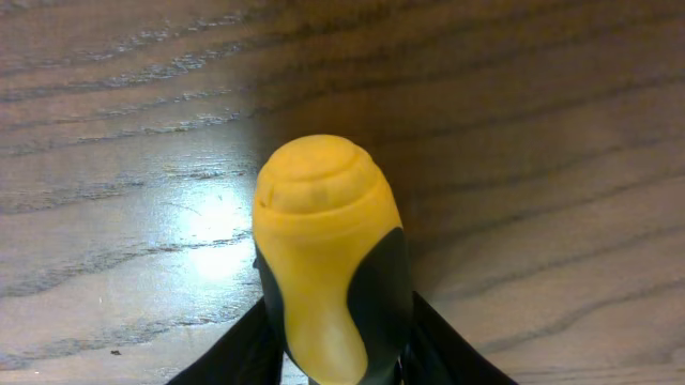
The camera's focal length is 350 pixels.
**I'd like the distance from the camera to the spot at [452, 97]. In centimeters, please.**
7 centimeters

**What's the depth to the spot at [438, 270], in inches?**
4 inches

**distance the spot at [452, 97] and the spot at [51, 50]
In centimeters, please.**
8 centimeters

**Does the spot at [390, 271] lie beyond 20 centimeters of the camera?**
No

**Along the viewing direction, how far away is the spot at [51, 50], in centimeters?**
7 centimeters

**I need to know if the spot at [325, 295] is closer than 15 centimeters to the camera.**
Yes

